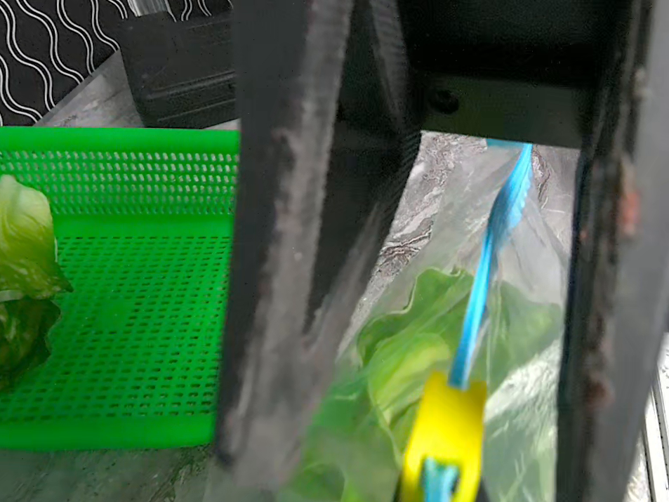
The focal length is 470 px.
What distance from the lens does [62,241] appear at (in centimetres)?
54.7

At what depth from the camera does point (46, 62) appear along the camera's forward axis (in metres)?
0.695

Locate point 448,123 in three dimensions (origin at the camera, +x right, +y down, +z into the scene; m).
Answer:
(0.028, -0.030, 0.110)

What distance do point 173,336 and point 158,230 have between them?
0.399 ft

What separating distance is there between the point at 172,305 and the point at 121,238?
10.1 centimetres

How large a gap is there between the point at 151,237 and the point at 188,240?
0.121 ft

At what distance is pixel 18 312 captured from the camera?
42.1cm

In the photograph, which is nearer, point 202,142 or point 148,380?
point 148,380

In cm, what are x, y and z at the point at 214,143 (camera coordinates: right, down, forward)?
(-10.7, -9.9, 48.0)

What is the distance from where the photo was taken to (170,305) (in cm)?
48.9

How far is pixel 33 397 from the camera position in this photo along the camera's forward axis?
455 mm

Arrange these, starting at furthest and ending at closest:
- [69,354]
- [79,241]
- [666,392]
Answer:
[79,241] → [69,354] → [666,392]

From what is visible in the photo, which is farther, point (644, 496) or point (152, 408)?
point (152, 408)

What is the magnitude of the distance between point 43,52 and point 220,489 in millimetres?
572

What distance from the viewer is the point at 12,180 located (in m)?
0.484

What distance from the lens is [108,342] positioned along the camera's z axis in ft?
1.564

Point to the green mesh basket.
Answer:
[135, 307]

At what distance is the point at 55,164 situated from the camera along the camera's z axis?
51.3 centimetres
